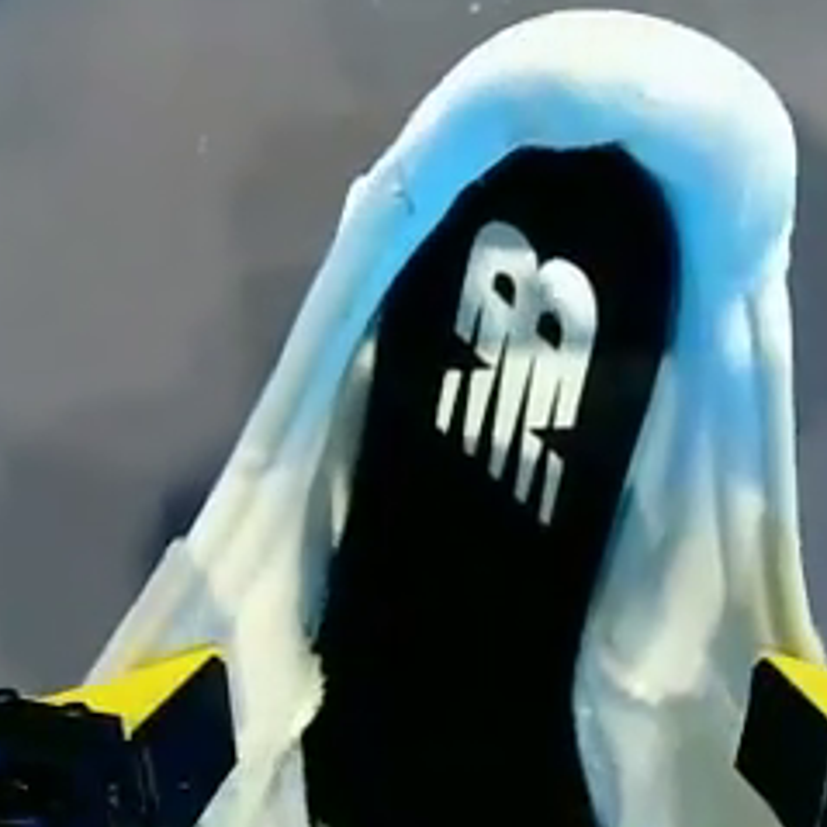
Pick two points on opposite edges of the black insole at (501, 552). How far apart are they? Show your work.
Real span ≈ 5.6 cm
Edges: (341, 532), (601, 566)
Span in the image = √((601 − 341)² + (566 − 532)²) = 262 px
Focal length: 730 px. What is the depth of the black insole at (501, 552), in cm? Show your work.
Distance from the camera = focal length × real span / span in the image = 730 × 5.6 / 262 = 15.6 cm
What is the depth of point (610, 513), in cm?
15.0
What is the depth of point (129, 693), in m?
0.084
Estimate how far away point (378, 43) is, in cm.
18.3
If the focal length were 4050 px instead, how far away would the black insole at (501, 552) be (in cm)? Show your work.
Distance from the camera = focal length × real span / span in the image = 4050 × 5.6 / 262 = 86.6 cm
